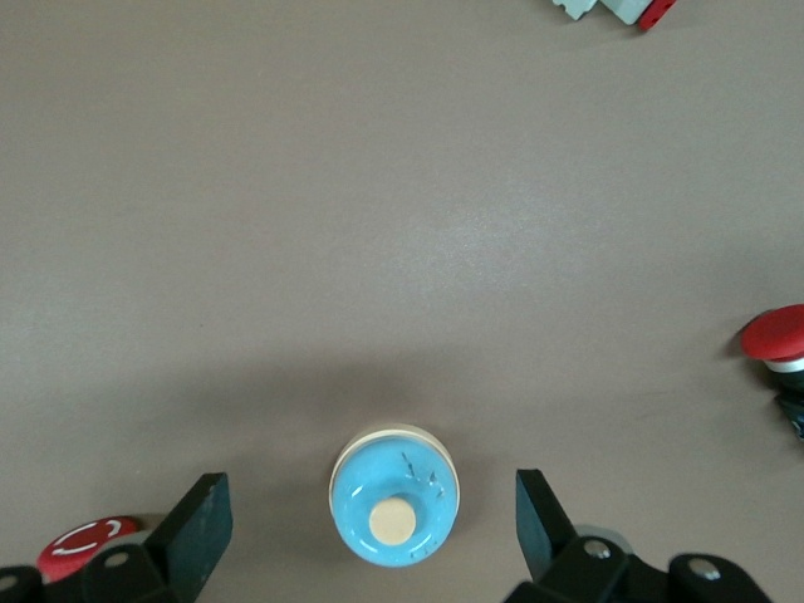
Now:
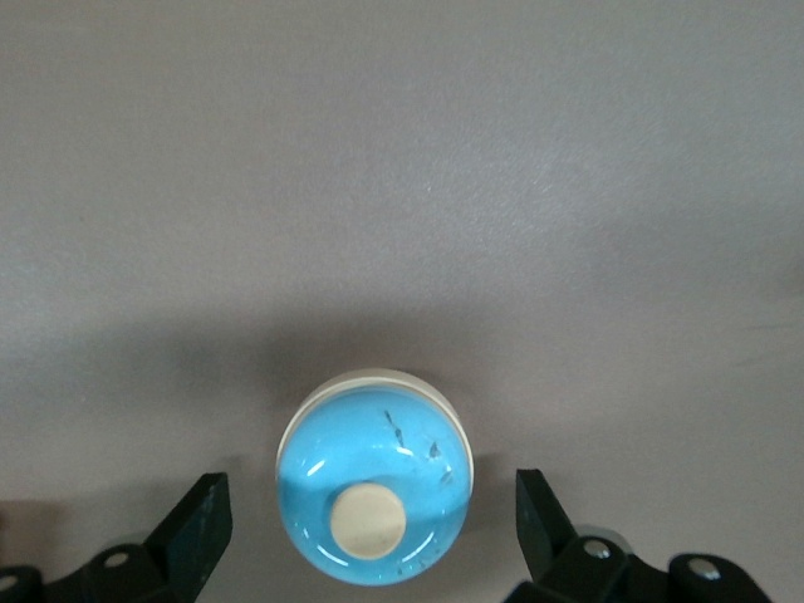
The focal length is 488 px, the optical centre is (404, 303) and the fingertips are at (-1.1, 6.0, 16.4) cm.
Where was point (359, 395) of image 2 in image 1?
[383, 442]
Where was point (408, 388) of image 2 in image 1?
[415, 436]
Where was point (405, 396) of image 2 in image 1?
[413, 442]
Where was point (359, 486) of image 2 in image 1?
[386, 500]
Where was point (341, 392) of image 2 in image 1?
[371, 440]
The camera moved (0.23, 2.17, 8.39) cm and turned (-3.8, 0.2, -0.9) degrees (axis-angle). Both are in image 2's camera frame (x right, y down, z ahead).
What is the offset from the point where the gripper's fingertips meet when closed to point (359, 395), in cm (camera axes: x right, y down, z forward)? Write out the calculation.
Same point in image 1: (383, 442)
Lens distortion: small
With the camera's turn undone = (383, 442) rotated by (3.8, -0.2, 0.9) degrees = (380, 407)
Disparity in x = 380 - 359 = 21 px
Pixels from centre = 380 - 404 = -24 px
Depth = (focal length * move right - pixels from centre * move ahead) / disparity = (488 * 0.23 - (-24) * 8.39) / 21 = (112.24 - (-201.36)) / 21 = 313.6 / 21 = 14.9 cm
Right of the camera = (x - centre x) * depth / focal length = (359 - 404) * 14.9 / 488 = -1.4 cm
Down from the camera = (y - centre y) * depth / focal length = (395 - 303) * 14.9 / 488 = 2.8 cm
From the fingertips = (right, down, depth) - fingertips = (-1.4, 2.8, 14.9) - (-1.1, 6.0, 16.4) = (-0.3, -3.2, -1.5) cm
Would the fingertips close on that exact spot? no
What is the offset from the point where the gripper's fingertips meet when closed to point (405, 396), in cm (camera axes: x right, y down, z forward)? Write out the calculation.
Same point in image 1: (413, 442)
Lens distortion: small
With the camera's turn undone = (413, 442) rotated by (3.8, -0.2, 0.9) degrees = (409, 408)
Disparity in y = 408 - 396 = 12 px
Pixels from centre = 408 - 303 = 105 px
Depth = (focal length * move down - pixels from centre * move ahead) / disparity = (488 * 2.17 - 105 * 8.39) / 12 = (1058.96 - 880.95) / 12 = 178.01 / 12 = 14.8 cm
Right of the camera = (x - centre x) * depth / focal length = (405 - 404) * 14.8 / 488 = 0.0 cm
Down from the camera = (y - centre y) * depth / focal length = (396 - 303) * 14.8 / 488 = 2.8 cm
From the fingertips = (right, down, depth) - fingertips = (0.0, 2.8, 14.8) - (-1.1, 6.0, 16.4) = (1.1, -3.2, -1.6) cm
Would the fingertips close on that exact spot? no
